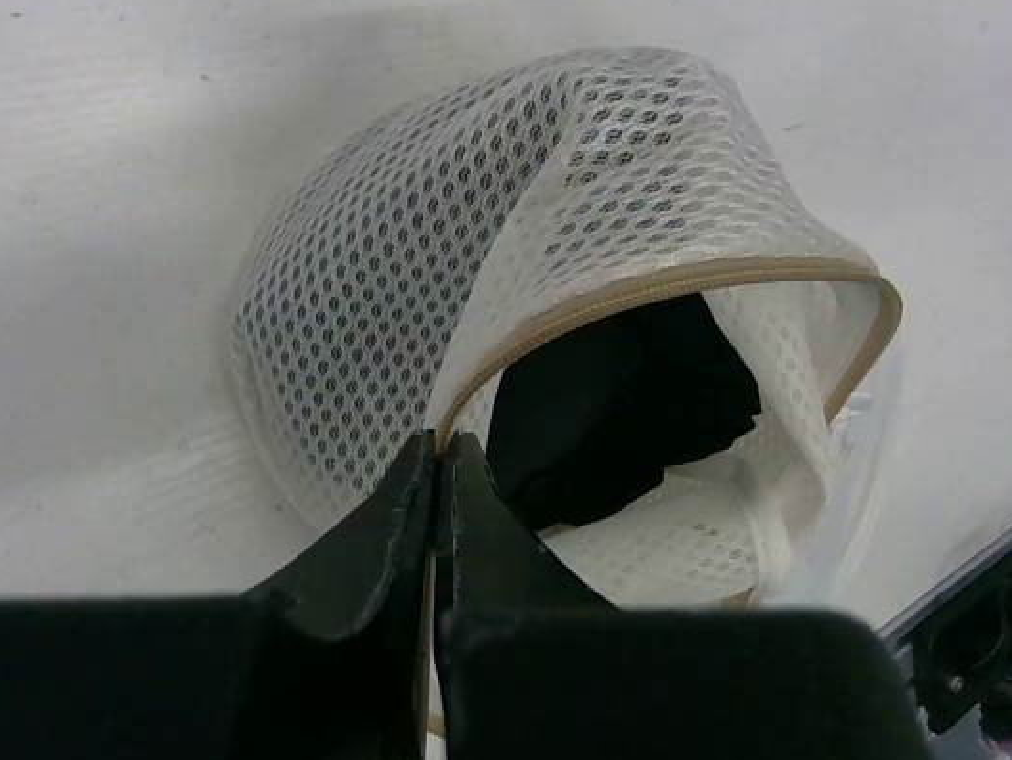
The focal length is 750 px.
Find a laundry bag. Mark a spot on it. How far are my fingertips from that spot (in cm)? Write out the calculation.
Where the fingertips would meet: at (455, 441), depth ≈ 14.8 cm
Laundry bag: at (563, 259), depth ≈ 14.7 cm
Ahead = object depth − fingertip depth = 14.7 − 14.8 = -0.1 cm
Right of the fingertips ≈ 2.1 cm
Down from the fingertips ≈ -3.6 cm
Total distance = √(ahead² + right² + down²) = √((-0.1)² + 2.1² + (-3.6)²) = 4.2 cm
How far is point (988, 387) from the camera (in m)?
0.421
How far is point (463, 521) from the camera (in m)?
0.096
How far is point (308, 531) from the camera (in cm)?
23.2
